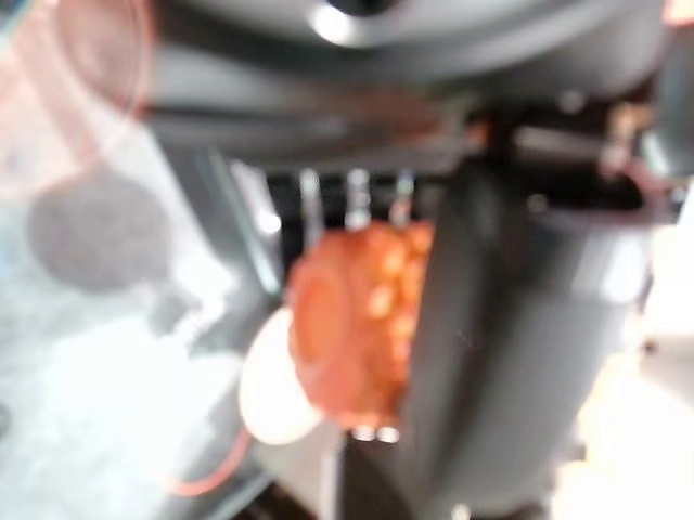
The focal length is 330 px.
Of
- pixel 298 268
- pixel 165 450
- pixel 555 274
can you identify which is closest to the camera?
pixel 555 274

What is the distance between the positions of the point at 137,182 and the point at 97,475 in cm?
24.1

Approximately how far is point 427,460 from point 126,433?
1.038 feet

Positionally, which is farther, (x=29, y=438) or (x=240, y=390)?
(x=240, y=390)

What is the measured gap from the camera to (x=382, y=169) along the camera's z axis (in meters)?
0.081

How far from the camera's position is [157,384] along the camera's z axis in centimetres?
29.5

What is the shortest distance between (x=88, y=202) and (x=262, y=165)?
0.793ft

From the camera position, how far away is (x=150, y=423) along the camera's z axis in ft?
0.967

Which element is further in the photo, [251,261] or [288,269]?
[251,261]

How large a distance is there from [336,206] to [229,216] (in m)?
0.231

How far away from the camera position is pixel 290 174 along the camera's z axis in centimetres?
11.5

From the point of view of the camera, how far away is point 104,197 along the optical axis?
0.805ft

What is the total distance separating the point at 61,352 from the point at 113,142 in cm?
15.9

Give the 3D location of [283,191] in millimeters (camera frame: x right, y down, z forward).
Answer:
(-30, -31, 125)

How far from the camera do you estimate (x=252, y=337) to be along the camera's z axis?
0.369m

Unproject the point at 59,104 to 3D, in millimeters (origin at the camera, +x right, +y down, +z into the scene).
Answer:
(-203, -112, 216)

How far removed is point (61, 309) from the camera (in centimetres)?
23.3

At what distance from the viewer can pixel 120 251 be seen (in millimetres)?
259

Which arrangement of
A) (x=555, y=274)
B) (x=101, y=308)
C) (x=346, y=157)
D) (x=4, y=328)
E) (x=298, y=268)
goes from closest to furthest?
(x=555, y=274)
(x=346, y=157)
(x=298, y=268)
(x=4, y=328)
(x=101, y=308)

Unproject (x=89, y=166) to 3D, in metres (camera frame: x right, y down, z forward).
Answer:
(-0.197, -0.076, 0.235)

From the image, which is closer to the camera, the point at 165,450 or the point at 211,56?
the point at 211,56

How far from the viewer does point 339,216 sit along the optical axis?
13.4 cm

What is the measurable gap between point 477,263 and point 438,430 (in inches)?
1.45
